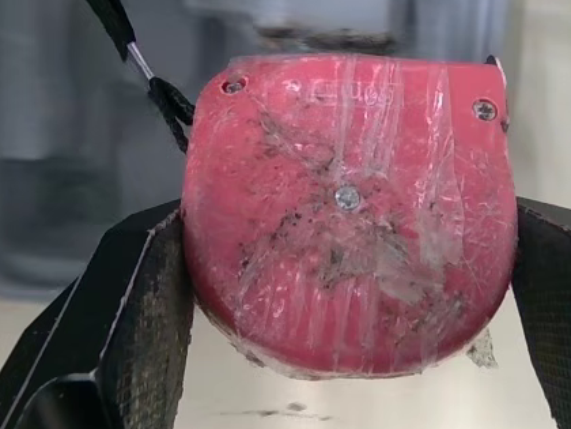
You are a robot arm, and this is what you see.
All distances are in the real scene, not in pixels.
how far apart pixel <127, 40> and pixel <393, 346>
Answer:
89 millimeters
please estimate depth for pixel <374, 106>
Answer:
90 millimeters
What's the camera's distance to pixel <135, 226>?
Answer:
84 millimeters
